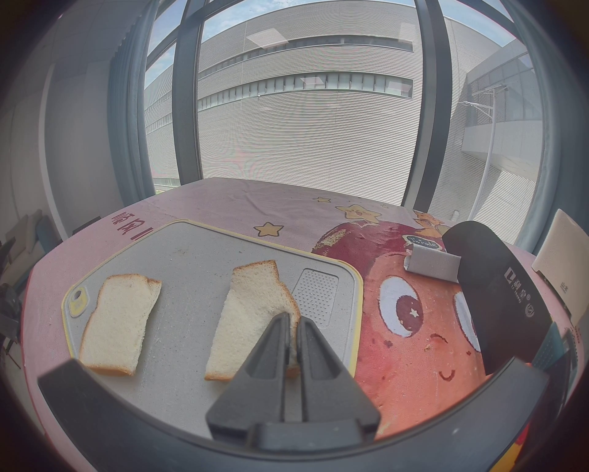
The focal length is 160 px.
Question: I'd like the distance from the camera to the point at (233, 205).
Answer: 27.3 cm

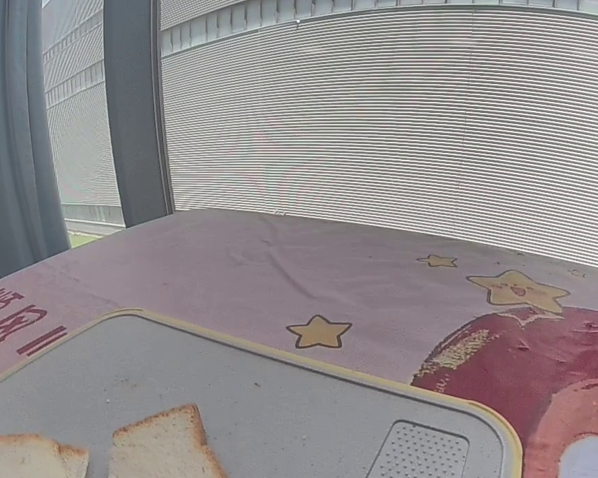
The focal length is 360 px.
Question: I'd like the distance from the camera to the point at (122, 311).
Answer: 24.7 cm

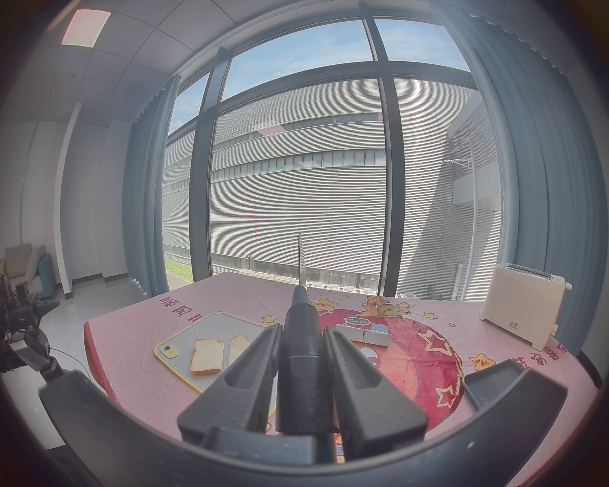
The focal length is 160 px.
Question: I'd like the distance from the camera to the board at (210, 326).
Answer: 32.3 cm

